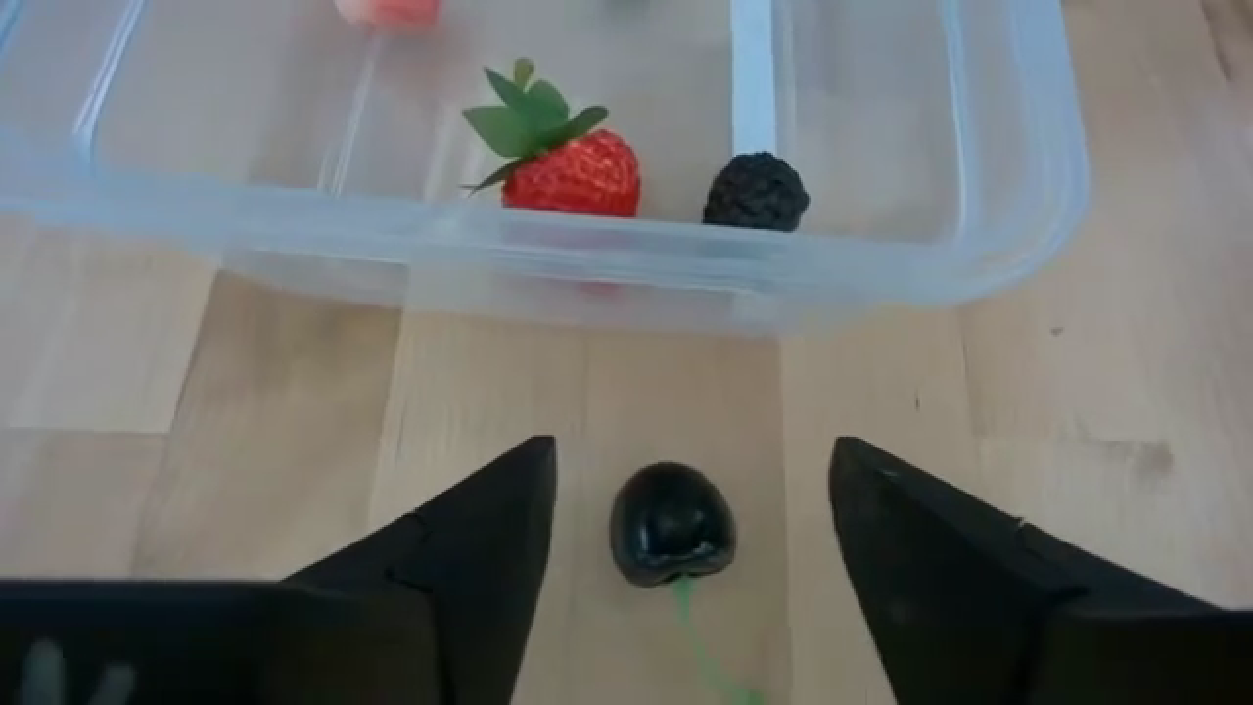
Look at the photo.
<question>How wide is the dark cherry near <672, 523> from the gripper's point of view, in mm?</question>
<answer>25 mm</answer>
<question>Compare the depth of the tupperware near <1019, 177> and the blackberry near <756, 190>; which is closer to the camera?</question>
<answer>the tupperware</answer>
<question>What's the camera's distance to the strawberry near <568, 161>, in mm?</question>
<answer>137 mm</answer>
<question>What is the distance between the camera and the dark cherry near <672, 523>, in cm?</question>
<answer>12.6 cm</answer>
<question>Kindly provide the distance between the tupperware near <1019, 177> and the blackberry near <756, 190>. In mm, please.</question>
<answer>56 mm</answer>
